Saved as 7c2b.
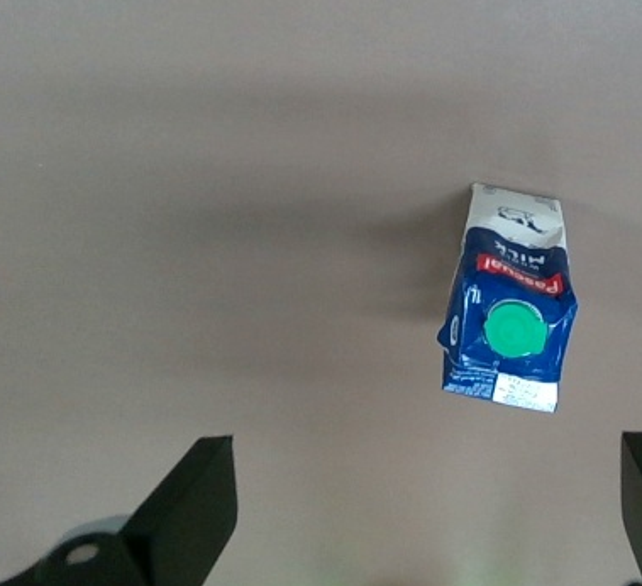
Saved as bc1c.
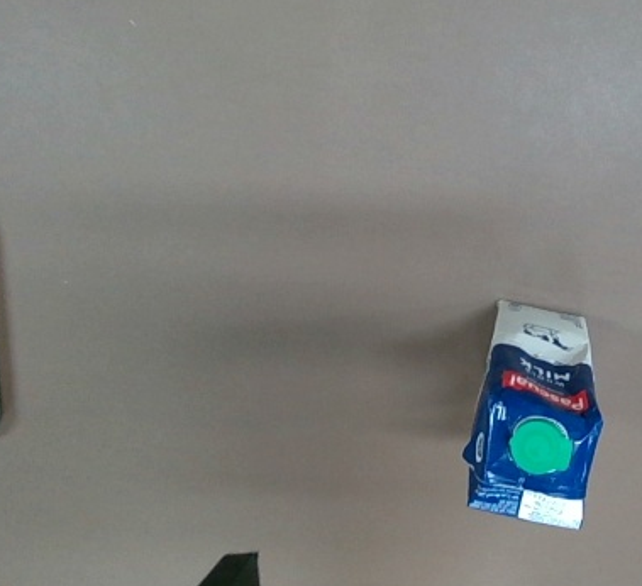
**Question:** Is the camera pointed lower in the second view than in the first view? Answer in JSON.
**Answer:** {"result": "no"}

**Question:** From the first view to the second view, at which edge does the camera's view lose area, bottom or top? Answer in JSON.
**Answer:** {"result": "bottom"}

